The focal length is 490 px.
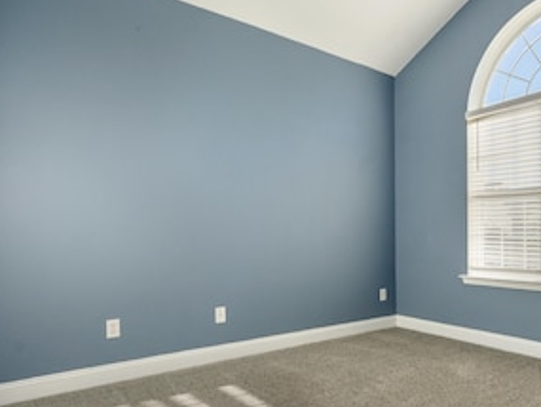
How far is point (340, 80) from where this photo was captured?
4.34m

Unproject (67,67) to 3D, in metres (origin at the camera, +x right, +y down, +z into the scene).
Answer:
(-1.15, -0.81, 3.38)

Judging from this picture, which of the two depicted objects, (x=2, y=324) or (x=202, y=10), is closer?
(x=2, y=324)

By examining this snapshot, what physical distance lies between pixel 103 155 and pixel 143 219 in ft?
1.53

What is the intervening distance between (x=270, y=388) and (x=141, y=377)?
93cm

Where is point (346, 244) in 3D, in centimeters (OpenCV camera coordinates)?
(71, 37, 429)

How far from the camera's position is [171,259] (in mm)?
3584

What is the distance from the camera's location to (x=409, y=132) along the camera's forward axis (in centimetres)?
445

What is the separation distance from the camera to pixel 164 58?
143 inches

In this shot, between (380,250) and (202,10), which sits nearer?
(202,10)

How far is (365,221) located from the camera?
14.4 feet

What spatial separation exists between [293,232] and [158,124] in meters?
1.28

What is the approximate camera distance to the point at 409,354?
11.4ft

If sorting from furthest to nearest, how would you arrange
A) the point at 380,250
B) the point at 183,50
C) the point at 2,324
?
the point at 380,250 → the point at 183,50 → the point at 2,324

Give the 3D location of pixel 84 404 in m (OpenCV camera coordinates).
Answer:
(-0.98, 1.13, 2.97)

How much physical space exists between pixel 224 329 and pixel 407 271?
1769 millimetres

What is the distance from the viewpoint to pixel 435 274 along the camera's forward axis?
4.10 m

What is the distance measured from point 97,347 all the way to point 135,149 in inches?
50.3

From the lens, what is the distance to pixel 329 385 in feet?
9.61

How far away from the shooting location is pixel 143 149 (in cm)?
353

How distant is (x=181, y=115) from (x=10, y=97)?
94 cm

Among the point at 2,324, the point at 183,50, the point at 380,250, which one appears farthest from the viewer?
the point at 380,250
